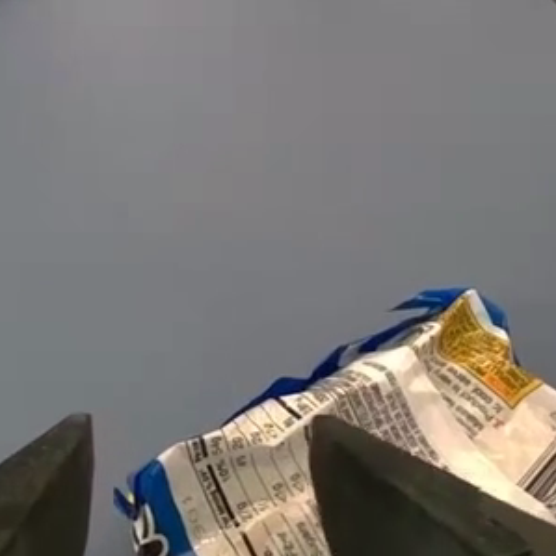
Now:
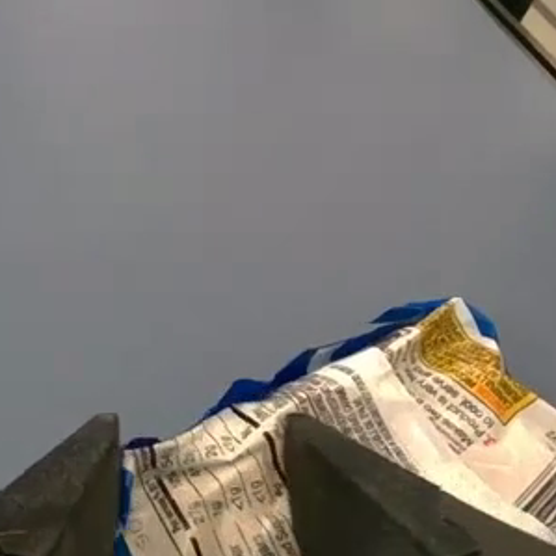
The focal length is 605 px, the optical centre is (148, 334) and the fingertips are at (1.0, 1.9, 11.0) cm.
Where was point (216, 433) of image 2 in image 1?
[259, 421]
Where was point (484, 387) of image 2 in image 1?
[493, 376]
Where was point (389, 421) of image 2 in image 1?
[416, 412]
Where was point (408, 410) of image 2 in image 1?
[432, 400]
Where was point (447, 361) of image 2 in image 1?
[460, 351]
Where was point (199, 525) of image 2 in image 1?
[246, 513]
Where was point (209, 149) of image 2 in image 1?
[249, 153]
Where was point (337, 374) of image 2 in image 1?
[370, 371]
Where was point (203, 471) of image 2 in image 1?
[249, 459]
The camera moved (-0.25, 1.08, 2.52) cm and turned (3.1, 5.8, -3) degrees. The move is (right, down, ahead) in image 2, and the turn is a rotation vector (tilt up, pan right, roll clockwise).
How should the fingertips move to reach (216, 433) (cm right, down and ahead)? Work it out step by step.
In image 1: (259, 421)
Lens distortion: small
With the camera's turn undone = (259, 421) rotated by (-3.1, -5.8, 3) degrees = (192, 457)
Shift in x = 192 − 216 = -24 px
Pixels from centre = 192 − 148 = 44 px
Depth = (focal length × move right − pixels from centre × move ahead) ÷ shift = (605 × (-0.25) − 44 × 2.52) ÷ (-24) = (-151.25 − 110.88) ÷ (-24) = -262.13 ÷ (-24) = 10.9 cm
Right of the camera = (x − centre x) × depth ÷ focal length = (216 − 148) × 10.9 ÷ 605 = 1.2 cm
Down from the camera = (y − centre y) × depth ÷ focal length = (433 − 334) × 10.9 ÷ 605 = 1.8 cm
From the fingertips = (right, down, depth) − fingertips = (1.2, 1.8, 10.9) − (1.0, 1.9, 11.0) = (0.2, -0.1, -0.1) cm
Between the fingers? yes
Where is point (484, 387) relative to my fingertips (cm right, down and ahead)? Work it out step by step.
In image 1: (493, 376)
Lens distortion: small
With the camera's turn undone = (493, 376) rotated by (-3.1, -5.8, 3) degrees = (414, 422)
Shift in x = 414 − 484 = -70 px
Pixels from centre = 414 − 148 = 266 px
Depth = (focal length × move right − pixels from centre × move ahead) ÷ shift = (605 × (-0.25) − 266 × 2.52) ÷ (-70) = (-151.25 − 670.32) ÷ (-70) = -821.57 ÷ (-70) = 11.7 cm
Right of the camera = (x − centre x) × depth ÷ focal length = (484 − 148) × 11.7 ÷ 605 = 6.5 cm
Down from the camera = (y − centre y) × depth ÷ focal length = (387 − 334) × 11.7 ÷ 605 = 1.0 cm
From the fingertips = (right, down, depth) − fingertips = (6.5, 1.0, 11.7) − (1.0, 1.9, 11.0) = (5.5, -0.9, 0.7) cm
Between the fingers? no
